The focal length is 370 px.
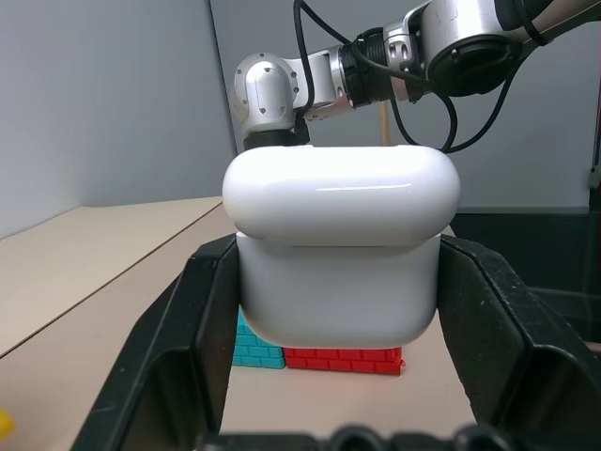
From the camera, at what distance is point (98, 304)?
36.2 centimetres

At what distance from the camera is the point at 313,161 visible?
7.7cm

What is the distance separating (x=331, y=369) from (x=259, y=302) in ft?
0.494

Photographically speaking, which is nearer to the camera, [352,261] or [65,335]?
[352,261]

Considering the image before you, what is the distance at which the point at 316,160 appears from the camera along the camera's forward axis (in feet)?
0.253

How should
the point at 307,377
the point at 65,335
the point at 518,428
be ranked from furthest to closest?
the point at 65,335 > the point at 307,377 > the point at 518,428

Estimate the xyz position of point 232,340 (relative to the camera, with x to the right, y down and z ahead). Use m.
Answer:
(-0.015, 0.026, 0.084)

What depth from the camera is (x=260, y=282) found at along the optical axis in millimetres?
91

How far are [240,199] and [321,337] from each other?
0.040 m

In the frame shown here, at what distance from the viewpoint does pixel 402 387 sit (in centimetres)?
20.0

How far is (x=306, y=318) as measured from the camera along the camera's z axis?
0.298ft

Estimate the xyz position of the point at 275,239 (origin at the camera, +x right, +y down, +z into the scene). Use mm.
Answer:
(-5, 3, 82)

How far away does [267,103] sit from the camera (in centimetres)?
32.4

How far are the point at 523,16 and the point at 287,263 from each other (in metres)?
0.289

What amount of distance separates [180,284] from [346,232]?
0.115 feet

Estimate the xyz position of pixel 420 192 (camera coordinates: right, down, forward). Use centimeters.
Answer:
(2.4, -0.7, 7.2)

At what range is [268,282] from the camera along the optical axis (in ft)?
0.296

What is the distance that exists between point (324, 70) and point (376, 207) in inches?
11.84

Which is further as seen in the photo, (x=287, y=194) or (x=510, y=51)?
(x=510, y=51)

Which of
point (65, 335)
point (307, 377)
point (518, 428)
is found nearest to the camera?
point (518, 428)

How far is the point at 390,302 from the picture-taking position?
3.43 inches

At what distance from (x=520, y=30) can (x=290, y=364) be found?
0.949ft

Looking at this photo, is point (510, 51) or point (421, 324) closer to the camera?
point (421, 324)
